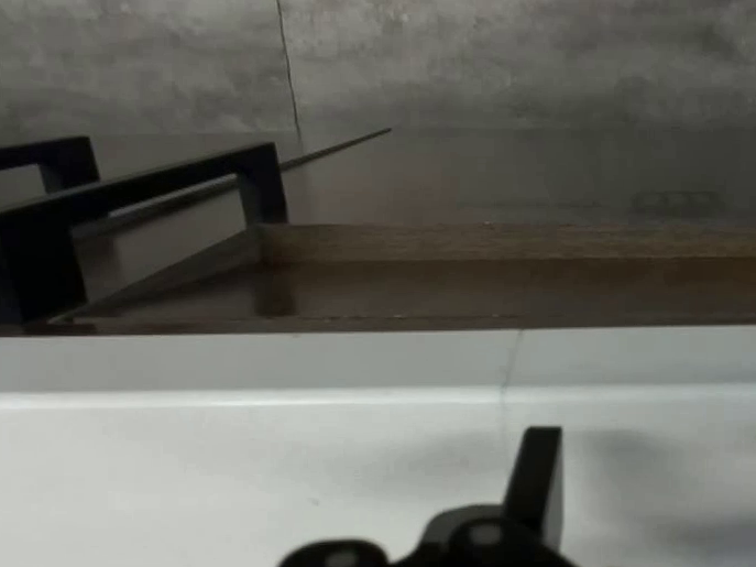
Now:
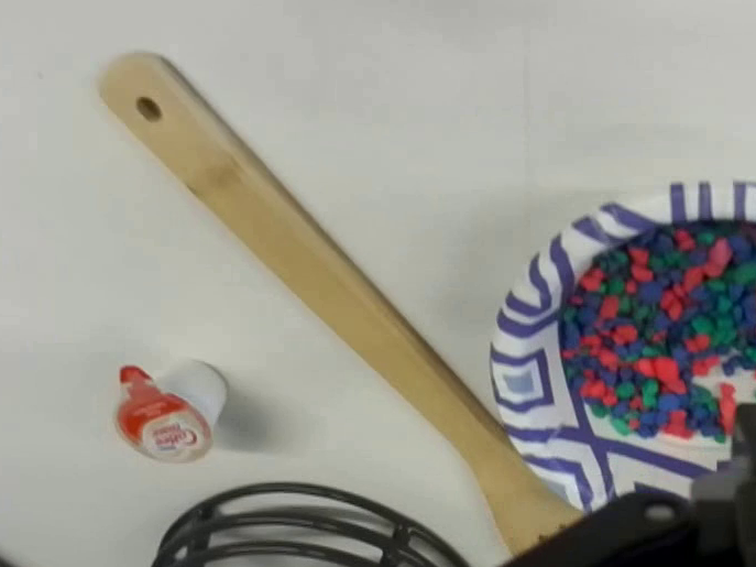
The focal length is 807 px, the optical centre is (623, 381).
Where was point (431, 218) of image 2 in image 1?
out of view
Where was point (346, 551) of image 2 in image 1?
out of view
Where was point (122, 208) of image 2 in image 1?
out of view
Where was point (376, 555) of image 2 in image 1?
out of view
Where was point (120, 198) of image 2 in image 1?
out of view
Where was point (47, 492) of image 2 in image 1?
out of view
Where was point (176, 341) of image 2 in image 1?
out of view
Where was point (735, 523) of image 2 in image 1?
on the gripper
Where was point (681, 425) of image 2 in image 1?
out of view
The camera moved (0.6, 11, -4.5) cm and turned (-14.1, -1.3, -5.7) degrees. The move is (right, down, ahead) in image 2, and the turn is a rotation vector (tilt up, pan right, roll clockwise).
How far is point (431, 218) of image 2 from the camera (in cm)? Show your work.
In image 1: out of view, so can't triangulate
Estimated depth: about 27.8 cm
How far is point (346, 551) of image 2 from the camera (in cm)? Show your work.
In image 1: out of view, so can't triangulate
Estimated depth: about 37.0 cm
